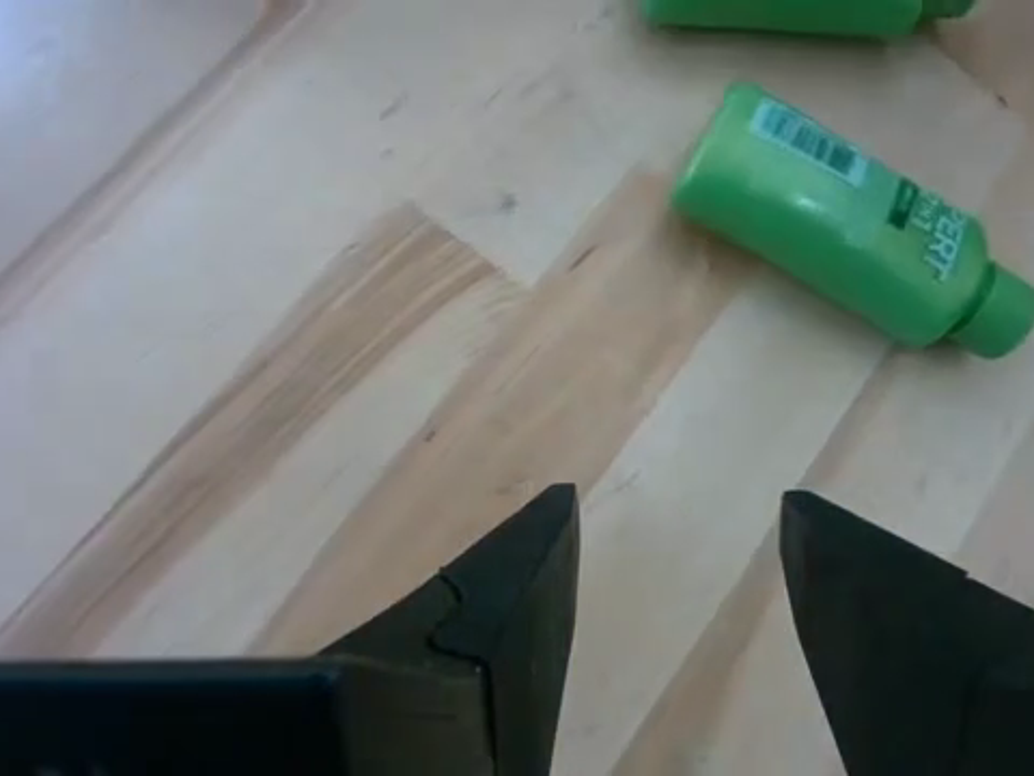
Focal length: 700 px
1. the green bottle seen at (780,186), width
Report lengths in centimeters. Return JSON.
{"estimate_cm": 3}
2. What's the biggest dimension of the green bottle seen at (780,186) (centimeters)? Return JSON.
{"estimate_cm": 10}
